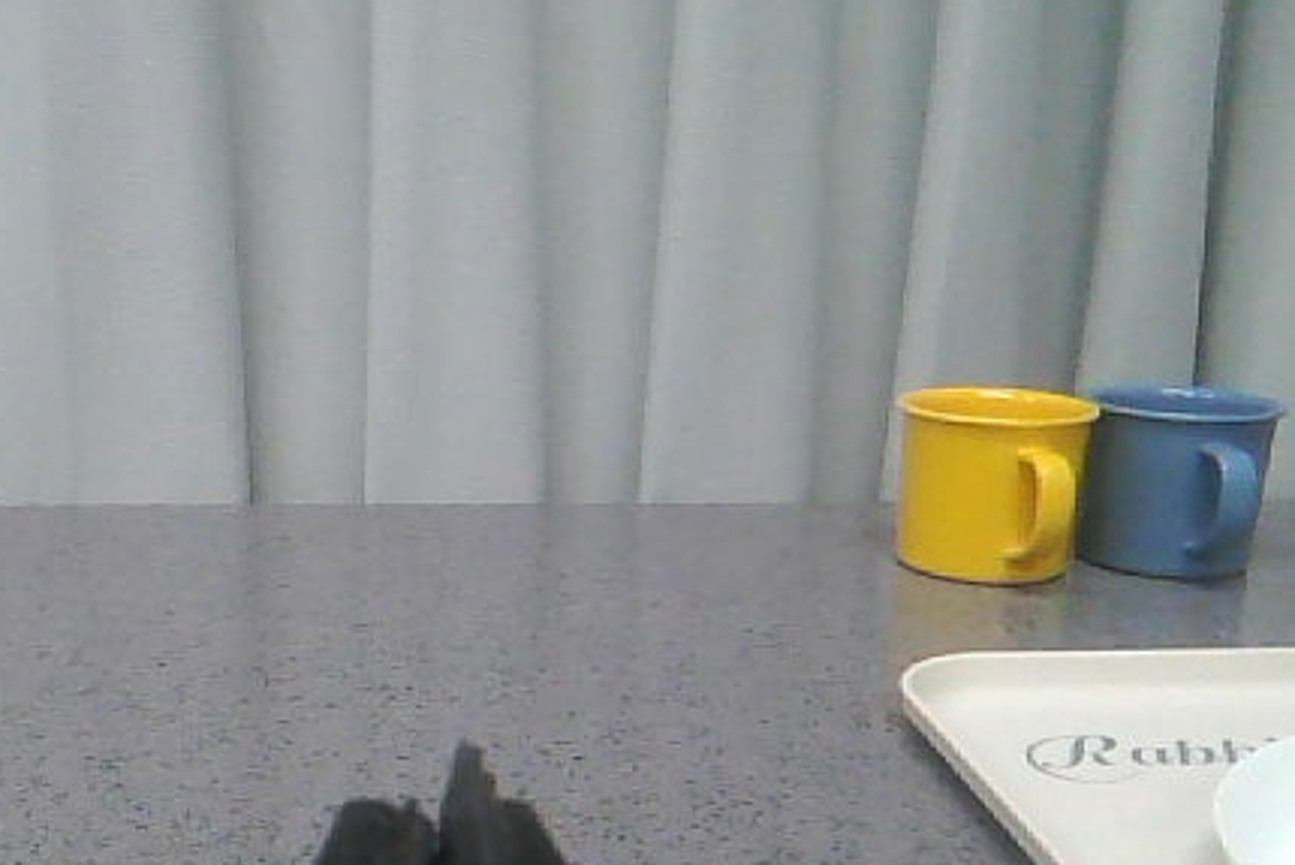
Would the yellow mug at (992, 456) be left of centre in a horizontally flipped copy of this image?
Yes.
In a per-half count of items, which half's total, left or right, does the yellow mug at (992, 456) add to?
Right.
